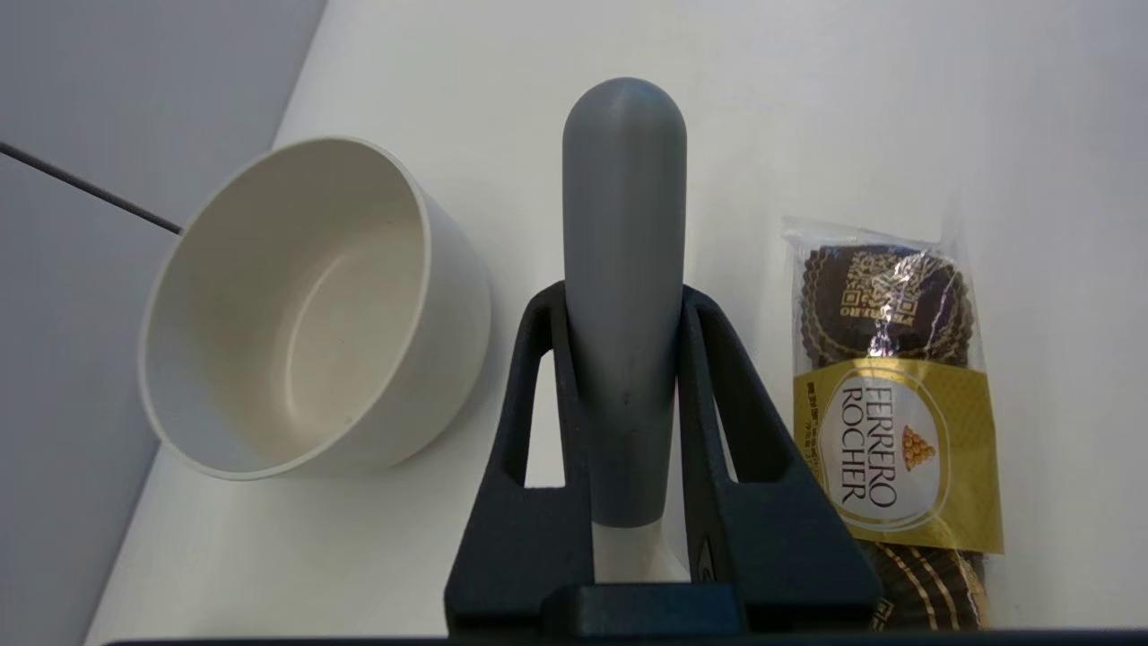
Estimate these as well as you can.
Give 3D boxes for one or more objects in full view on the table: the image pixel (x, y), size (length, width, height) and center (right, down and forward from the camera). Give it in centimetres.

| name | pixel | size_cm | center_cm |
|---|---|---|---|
| white bowl | [320, 312] | [11.8, 11.3, 5.8] | [-8.8, -0.1, 21.4] |

